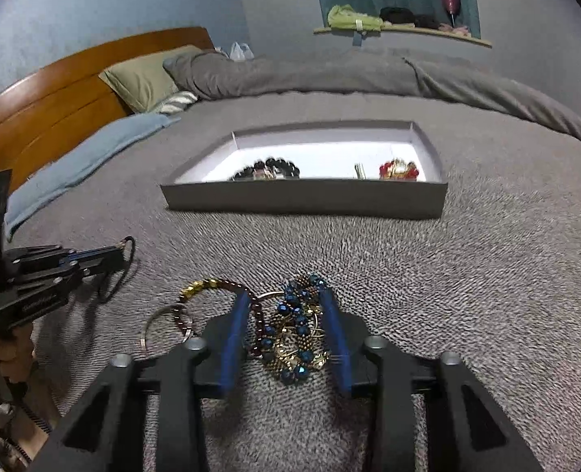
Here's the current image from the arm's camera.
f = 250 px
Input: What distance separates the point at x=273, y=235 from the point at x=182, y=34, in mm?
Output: 1841 mm
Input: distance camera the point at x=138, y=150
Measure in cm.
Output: 59.7 cm
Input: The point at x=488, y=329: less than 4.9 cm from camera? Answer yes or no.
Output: no
